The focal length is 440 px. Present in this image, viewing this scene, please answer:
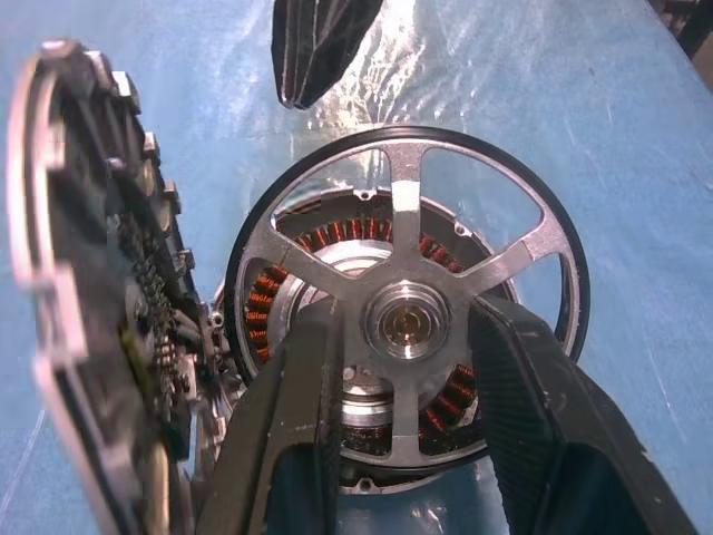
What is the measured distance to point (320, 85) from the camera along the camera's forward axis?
130mm

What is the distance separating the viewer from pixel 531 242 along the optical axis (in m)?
0.092

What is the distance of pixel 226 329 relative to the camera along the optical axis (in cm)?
10.9

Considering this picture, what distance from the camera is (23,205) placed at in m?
0.060

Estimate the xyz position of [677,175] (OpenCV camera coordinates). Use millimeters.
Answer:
(137, -41, 188)

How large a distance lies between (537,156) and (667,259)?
0.225 feet

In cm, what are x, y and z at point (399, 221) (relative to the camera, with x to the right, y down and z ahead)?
(0.8, -1.0, 9.2)

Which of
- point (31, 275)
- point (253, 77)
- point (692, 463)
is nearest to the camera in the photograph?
point (31, 275)

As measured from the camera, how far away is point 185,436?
0.081 meters

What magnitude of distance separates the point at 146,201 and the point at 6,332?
0.138 metres

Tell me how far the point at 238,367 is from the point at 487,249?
69 millimetres

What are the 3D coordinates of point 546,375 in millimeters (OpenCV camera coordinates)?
(28, 16, 66)

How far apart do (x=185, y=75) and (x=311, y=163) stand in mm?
202

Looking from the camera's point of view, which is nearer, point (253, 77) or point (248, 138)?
point (248, 138)

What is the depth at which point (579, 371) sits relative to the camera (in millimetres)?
66

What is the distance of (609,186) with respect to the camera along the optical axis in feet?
0.617

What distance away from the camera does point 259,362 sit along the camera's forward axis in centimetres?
10.9

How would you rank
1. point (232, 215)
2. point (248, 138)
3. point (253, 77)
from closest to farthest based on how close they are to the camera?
point (232, 215) < point (248, 138) < point (253, 77)

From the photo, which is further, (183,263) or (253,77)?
(253,77)

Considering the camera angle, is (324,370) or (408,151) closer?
(324,370)

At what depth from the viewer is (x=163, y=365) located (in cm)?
8.2

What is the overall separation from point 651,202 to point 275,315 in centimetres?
16.5

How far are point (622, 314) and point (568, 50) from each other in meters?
0.156
